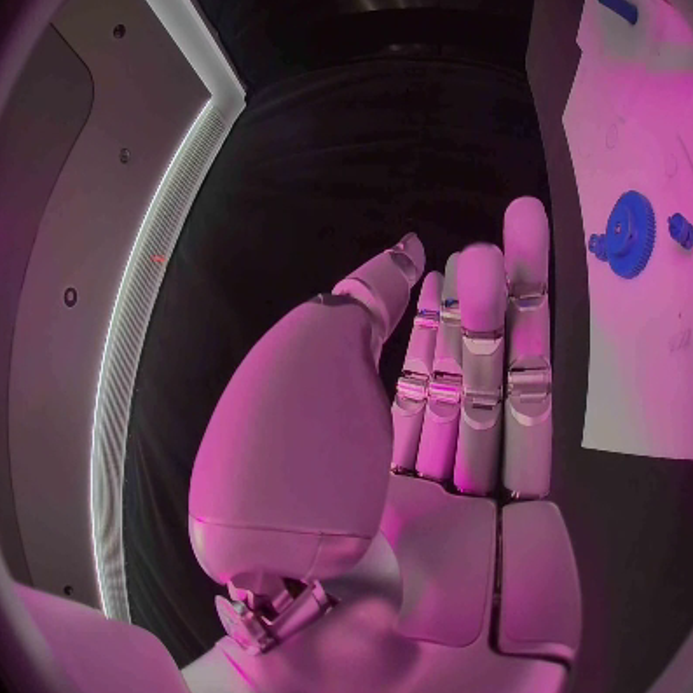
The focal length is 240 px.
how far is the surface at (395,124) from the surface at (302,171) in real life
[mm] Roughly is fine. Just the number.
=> 391
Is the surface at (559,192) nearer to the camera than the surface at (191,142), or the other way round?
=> surface at (559,192)
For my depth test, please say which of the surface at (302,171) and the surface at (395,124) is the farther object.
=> surface at (302,171)
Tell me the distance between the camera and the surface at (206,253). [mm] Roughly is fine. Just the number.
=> 998
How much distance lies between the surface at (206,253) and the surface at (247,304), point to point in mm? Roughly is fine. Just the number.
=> 421
